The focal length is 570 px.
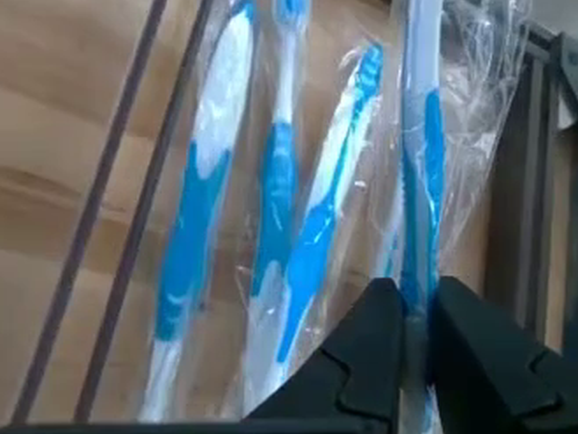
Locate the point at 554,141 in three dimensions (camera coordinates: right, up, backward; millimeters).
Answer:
(124, 35, -252)

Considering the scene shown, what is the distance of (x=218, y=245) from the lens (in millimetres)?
190

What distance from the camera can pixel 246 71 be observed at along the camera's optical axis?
19.7cm

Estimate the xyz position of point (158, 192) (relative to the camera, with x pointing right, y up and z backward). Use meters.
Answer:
(-0.040, 0.008, -0.186)

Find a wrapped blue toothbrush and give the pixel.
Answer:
[427, 148]

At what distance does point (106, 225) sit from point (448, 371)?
4.92 inches

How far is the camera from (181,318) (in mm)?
175

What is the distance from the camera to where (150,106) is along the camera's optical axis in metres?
0.190

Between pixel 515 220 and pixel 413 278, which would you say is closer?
pixel 413 278

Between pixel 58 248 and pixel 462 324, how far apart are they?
0.128m

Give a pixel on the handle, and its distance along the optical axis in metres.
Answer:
[411,264], 0.092 metres

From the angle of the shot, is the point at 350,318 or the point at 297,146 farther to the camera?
the point at 297,146

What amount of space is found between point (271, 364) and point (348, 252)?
53 millimetres

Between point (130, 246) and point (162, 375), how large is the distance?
39 mm

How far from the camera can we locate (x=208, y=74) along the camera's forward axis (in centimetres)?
19.7

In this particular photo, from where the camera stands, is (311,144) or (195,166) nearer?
(195,166)

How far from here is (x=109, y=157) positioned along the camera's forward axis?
182 mm

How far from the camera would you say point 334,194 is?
7.82 inches

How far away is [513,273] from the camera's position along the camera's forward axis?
230 mm
